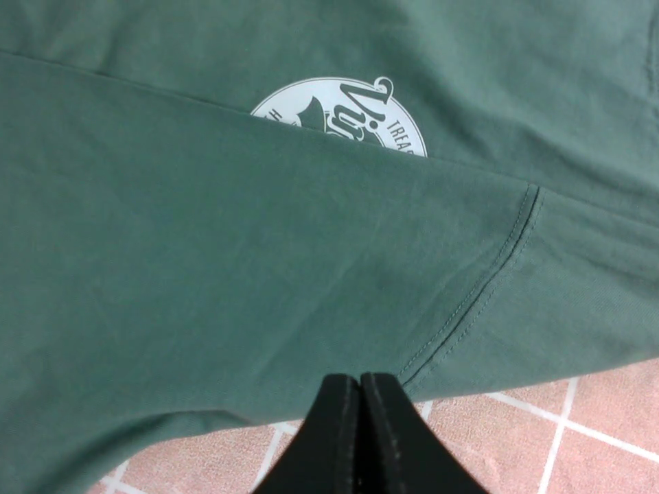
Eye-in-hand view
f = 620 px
Next, the distance between the white logo @ (x=341, y=110) and the surface at (x=413, y=51). (Unit: cm) Roughly is fine.
=> 4
Please tell me the depth of the white logo @ (x=341, y=110) as seen from the camera. (Unit: cm) Roughly is fine.
=> 28
camera to the surface at (x=155, y=421) distance pls
(Unit: cm) Roughly is fine.
=> 24
Camera distance of the surface at (x=413, y=51), in cm? Roughly is fine.
=> 28
Quick one: depth of the surface at (x=22, y=48), in cm? Roughly is fine.
=> 29
what is distance of the surface at (x=600, y=309) to the camera
(Unit: cm) Roughly is fine.
=> 25
So how far away from us is the surface at (x=536, y=141) in this picture, in cm? Roughly is fine.
=> 27
